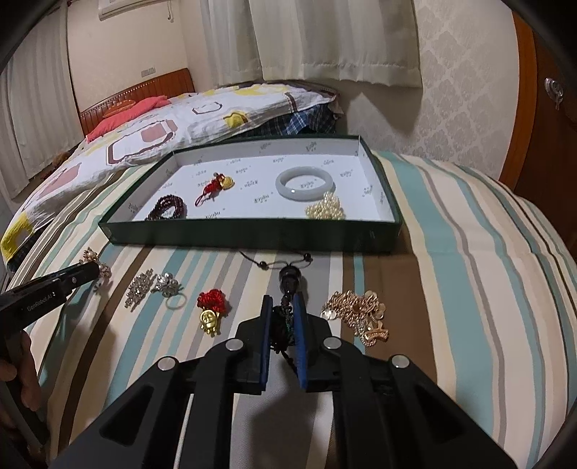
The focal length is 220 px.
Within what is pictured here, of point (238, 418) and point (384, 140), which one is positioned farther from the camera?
point (384, 140)

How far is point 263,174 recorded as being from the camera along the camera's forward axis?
28.9 cm

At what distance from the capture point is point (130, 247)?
0.704ft

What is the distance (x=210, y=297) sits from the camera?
14.9 centimetres

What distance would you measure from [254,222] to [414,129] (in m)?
0.750

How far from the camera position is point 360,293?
151mm

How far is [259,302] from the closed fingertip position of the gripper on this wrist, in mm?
32

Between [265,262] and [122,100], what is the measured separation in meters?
2.676

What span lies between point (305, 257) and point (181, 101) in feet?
5.471

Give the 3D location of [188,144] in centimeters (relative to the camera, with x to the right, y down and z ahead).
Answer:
(-28.7, -31.6, 58.7)

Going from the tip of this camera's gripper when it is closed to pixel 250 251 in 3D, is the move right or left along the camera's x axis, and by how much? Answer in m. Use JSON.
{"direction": "left", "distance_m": 0.028}

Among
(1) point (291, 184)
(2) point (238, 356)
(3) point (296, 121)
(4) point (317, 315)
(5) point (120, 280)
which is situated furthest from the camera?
(3) point (296, 121)

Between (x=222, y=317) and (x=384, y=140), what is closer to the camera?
(x=222, y=317)

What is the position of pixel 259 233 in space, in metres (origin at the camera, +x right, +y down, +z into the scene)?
(-0.018, -0.011, 0.177)

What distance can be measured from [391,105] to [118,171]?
90.2 cm

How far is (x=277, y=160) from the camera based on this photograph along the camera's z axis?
31.9 centimetres

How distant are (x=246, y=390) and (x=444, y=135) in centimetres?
81.3

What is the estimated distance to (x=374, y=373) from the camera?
6.1cm

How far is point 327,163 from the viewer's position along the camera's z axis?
0.974 feet

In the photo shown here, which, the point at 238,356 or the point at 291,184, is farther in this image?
the point at 291,184

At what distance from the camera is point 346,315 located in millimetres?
139

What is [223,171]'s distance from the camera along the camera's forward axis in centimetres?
31.3

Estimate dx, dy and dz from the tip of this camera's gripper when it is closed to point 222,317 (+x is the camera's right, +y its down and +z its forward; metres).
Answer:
(-0.043, 0.014, 0.020)

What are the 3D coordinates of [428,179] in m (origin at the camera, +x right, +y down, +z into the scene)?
(0.207, -0.096, 0.251)

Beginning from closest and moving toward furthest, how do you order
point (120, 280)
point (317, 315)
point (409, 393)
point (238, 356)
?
1. point (409, 393)
2. point (238, 356)
3. point (317, 315)
4. point (120, 280)

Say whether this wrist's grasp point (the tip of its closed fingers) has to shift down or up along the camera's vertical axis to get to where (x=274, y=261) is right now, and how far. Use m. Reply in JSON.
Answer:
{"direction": "up", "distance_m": 0.025}

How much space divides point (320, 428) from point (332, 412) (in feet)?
0.038
